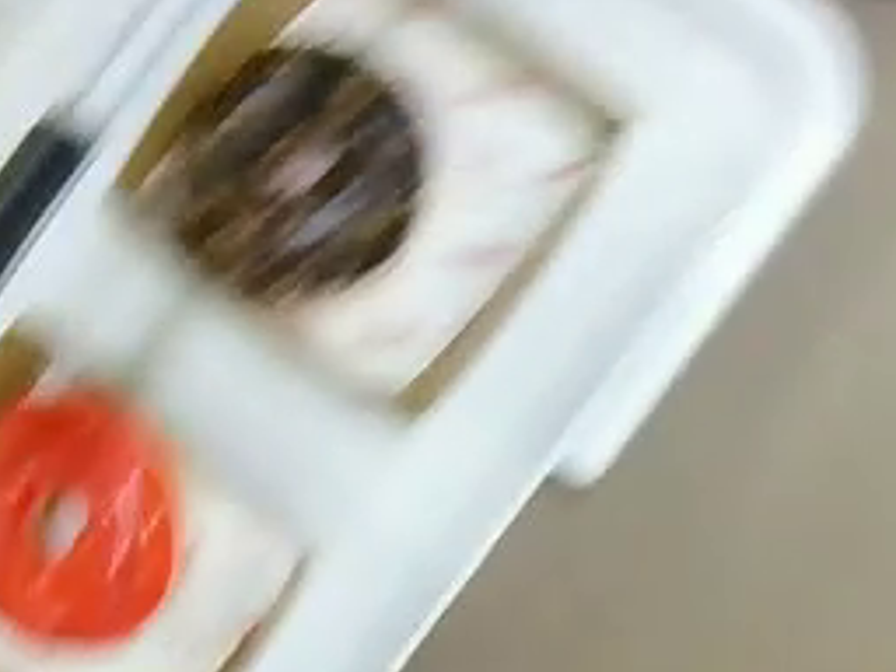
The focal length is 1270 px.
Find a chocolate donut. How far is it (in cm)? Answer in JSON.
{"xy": [292, 180], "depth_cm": 42.9}
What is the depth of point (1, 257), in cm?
26.8
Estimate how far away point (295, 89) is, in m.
0.43
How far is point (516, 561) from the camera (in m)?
0.45
